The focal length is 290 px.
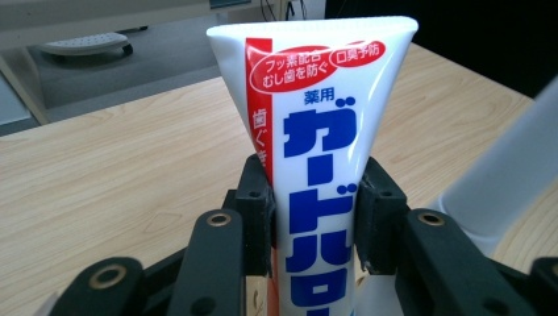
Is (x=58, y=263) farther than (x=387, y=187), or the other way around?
(x=58, y=263)

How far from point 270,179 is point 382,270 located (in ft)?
0.133

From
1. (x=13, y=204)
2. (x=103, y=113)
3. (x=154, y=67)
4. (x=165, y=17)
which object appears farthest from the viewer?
(x=154, y=67)

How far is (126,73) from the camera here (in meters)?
1.377

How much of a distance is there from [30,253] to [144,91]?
47.39 inches

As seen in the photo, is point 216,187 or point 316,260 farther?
point 216,187

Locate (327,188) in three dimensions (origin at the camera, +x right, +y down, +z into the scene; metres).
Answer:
(0.014, 0.009, 0.082)

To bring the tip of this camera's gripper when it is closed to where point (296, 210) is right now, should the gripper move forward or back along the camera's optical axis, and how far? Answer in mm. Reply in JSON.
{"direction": "back", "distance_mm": 29}

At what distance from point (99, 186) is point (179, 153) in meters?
0.076

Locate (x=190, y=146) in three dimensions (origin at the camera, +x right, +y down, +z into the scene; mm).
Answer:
(-91, -11, 295)

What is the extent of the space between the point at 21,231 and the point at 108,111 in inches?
6.06

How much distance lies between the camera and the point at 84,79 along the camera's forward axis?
1321mm

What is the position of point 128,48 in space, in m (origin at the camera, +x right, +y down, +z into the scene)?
(-0.785, -0.574, 1.486)

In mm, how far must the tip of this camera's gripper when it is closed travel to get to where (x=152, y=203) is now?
181

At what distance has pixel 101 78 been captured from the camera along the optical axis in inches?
52.53

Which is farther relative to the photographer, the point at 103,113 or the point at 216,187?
the point at 103,113

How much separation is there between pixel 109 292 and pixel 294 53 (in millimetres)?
66

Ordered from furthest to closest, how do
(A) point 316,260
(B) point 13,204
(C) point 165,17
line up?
(C) point 165,17
(B) point 13,204
(A) point 316,260

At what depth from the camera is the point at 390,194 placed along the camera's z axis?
77mm

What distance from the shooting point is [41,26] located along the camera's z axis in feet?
3.077

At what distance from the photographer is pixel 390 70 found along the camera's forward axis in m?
0.076

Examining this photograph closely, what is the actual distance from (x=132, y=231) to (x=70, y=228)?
0.158 feet

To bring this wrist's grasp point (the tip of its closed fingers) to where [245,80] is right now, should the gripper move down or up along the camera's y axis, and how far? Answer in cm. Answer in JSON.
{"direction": "up", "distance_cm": 2.7}

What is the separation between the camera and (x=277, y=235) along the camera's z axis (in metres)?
0.085

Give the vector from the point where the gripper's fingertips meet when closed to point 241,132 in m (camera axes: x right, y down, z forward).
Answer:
(-0.051, -0.034, 0.203)

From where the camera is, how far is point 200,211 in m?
0.242

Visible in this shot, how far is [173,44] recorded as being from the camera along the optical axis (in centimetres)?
162.3
